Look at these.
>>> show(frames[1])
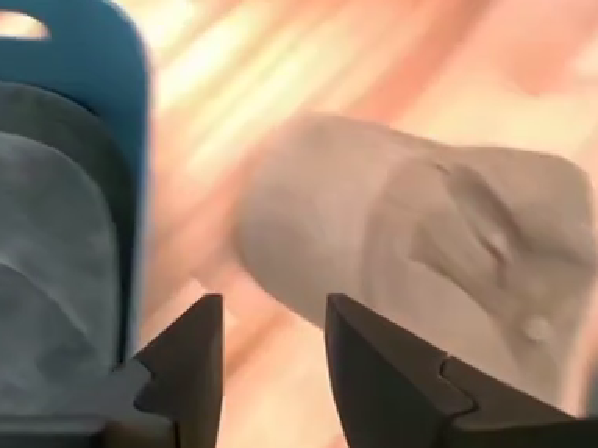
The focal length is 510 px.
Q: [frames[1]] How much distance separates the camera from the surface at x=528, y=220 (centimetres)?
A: 32.3
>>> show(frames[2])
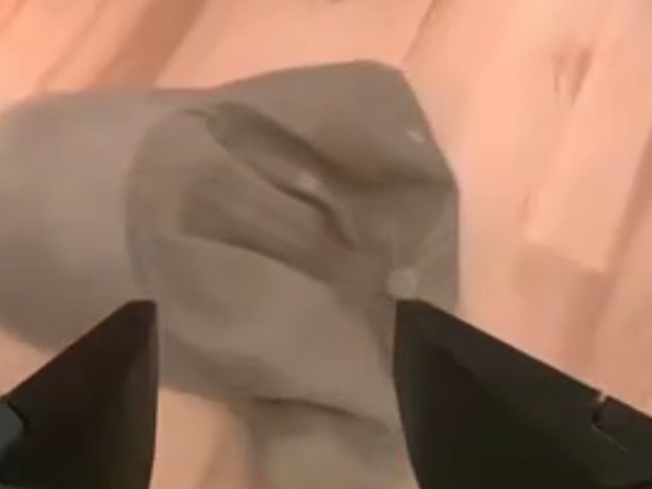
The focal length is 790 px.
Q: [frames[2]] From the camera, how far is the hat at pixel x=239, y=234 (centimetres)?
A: 33.4
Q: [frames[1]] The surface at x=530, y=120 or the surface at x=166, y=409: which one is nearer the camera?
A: surface at x=166, y=409
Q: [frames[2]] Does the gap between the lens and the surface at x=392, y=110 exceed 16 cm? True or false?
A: True.
